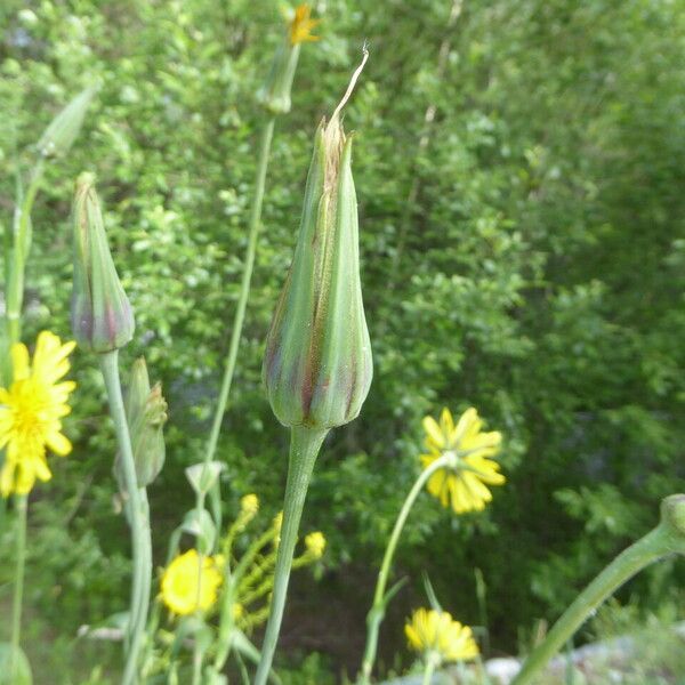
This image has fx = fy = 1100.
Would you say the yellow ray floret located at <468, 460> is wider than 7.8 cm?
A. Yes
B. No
B

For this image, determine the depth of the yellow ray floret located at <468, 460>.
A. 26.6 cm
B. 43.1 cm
B

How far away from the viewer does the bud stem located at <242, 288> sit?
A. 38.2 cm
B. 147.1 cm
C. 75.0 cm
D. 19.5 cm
A

